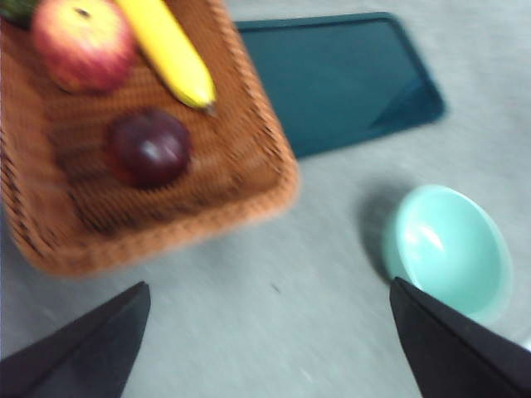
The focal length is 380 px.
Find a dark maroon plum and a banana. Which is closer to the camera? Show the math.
Dark maroon plum: pixel (148, 147), depth ≈ 25.7 cm
Banana: pixel (164, 43), depth ≈ 31.2 cm
Compare the depths: 25.7 < 31.2
Answer: dark maroon plum
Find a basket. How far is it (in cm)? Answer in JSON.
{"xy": [78, 223], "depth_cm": 27.8}
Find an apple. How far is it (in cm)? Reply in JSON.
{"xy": [84, 37], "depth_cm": 26.1}
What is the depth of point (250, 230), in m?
0.337
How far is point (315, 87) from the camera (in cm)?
41.7
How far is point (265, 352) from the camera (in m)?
0.306
